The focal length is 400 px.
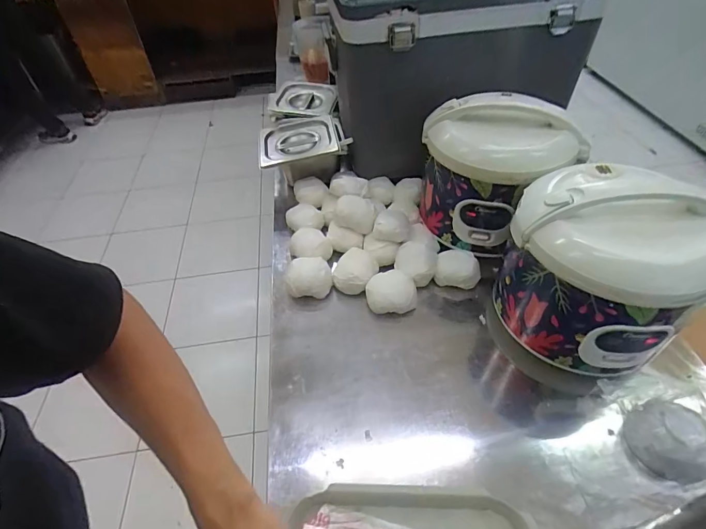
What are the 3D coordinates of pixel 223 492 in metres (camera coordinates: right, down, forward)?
(-0.123, 0.216, 0.382)

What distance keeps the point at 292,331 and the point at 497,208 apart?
1.300 feet

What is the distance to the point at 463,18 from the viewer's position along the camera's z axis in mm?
673

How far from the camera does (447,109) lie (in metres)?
0.667

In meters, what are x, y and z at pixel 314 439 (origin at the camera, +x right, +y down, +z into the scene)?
(-0.054, 0.244, 0.559)

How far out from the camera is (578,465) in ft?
1.741

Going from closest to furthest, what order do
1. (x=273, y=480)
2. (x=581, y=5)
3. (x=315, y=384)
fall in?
(x=273, y=480)
(x=315, y=384)
(x=581, y=5)

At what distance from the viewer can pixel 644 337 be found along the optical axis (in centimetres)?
49.0

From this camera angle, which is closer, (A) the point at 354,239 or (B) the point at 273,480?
(B) the point at 273,480

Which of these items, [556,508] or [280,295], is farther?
[280,295]

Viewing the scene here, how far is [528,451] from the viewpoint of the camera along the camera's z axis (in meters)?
0.548

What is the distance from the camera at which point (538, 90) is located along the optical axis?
0.817 metres

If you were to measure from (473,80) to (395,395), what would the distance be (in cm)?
63.9

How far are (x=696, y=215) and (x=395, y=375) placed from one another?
1.446ft

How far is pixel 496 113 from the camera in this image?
0.668 m

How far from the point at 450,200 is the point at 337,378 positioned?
0.344 meters

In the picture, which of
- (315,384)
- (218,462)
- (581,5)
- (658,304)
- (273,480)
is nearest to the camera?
(218,462)

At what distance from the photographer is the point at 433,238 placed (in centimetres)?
76.6

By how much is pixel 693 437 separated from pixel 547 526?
0.203 meters

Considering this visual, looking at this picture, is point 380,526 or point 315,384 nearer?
point 380,526

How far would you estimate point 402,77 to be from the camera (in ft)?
2.699

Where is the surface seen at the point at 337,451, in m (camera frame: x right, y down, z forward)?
(-0.022, 0.258, 0.556)

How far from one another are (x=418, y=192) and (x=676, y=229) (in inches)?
17.28
